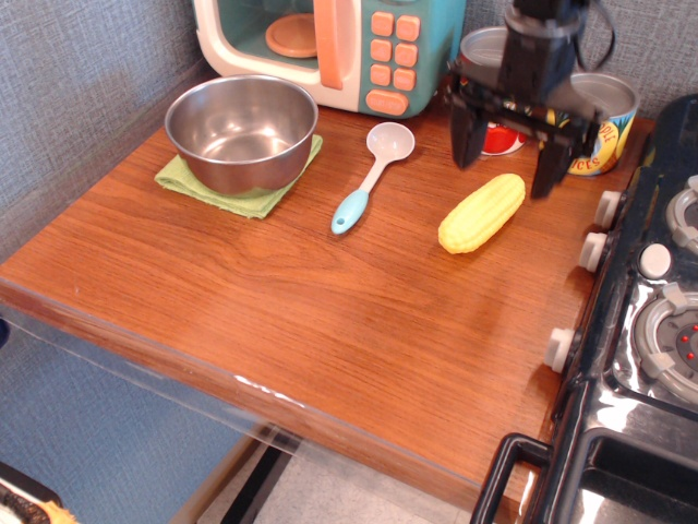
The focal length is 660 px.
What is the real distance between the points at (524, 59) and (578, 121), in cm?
5.2
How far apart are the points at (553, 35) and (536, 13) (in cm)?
1.5
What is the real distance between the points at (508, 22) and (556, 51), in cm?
3.2
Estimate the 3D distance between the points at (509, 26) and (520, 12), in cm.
0.9
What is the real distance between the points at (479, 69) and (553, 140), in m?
0.065
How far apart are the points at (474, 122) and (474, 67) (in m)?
0.035
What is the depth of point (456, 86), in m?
0.423
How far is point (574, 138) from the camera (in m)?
0.386
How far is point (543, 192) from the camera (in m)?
0.415
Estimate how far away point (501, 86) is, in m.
0.392
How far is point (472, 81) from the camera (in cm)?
40.6
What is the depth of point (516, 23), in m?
0.357
